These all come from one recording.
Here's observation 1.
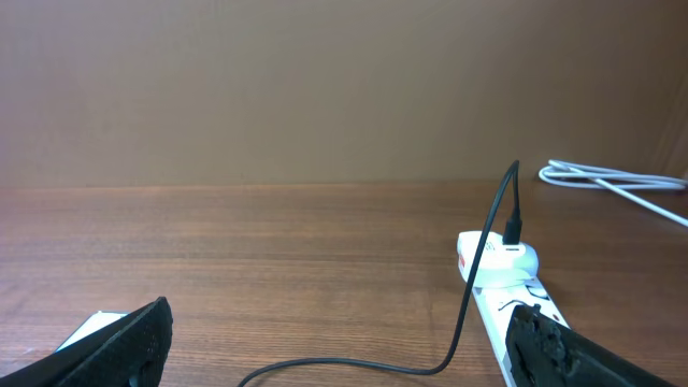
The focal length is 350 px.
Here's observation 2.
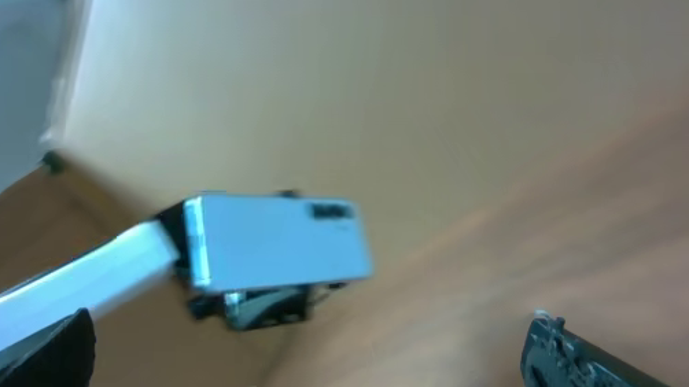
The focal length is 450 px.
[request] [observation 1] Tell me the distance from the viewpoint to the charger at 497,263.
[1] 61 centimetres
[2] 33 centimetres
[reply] 2
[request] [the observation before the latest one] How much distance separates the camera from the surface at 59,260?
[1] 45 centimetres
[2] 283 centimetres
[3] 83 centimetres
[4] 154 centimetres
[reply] 1
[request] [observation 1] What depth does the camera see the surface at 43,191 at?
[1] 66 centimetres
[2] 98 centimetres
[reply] 1
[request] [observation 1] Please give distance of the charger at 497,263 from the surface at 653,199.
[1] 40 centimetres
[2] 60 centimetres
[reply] 1
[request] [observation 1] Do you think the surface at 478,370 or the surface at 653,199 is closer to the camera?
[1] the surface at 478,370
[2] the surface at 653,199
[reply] 1
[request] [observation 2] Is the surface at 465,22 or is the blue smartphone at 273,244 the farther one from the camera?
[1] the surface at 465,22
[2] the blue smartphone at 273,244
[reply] 1
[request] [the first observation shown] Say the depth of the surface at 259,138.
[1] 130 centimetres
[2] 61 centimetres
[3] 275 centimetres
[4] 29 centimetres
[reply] 2
